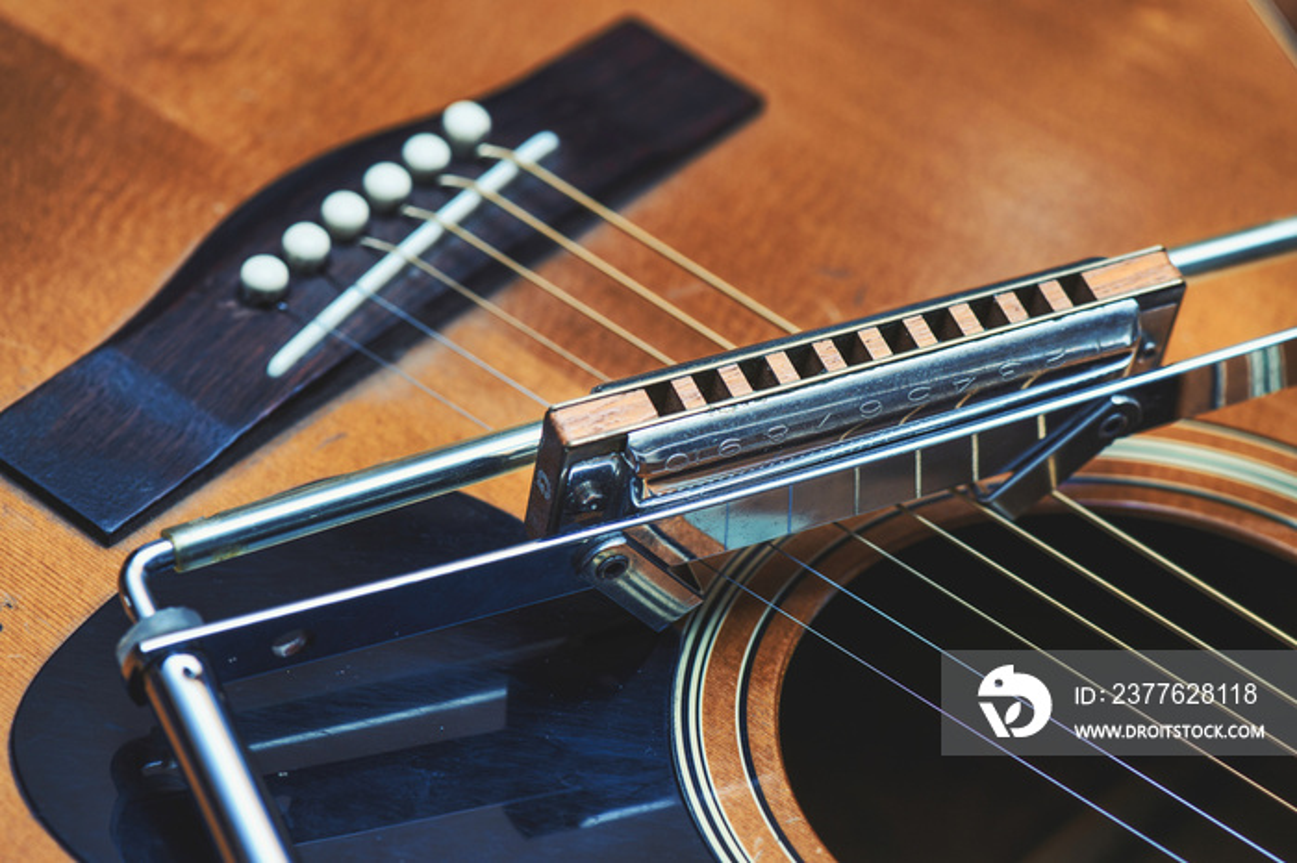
From where the picture was taken, the chrome support rod located at (349, 497) is about 34.5 cm away.
In camera coordinates, the point at (810, 736) has a depth of 36.4 cm.
Relative to the camera, the point at (477, 184) sits at a depth of 42.7 cm.
The image puts the point at (1121, 680) at a depth of 37.6 cm.
The chrome support rod located at (349, 497) and the point at (477, 184) are 10.1 cm apart.
The Euclidean distance from the point at (810, 736) to the point at (414, 182) measures 13.4 cm.
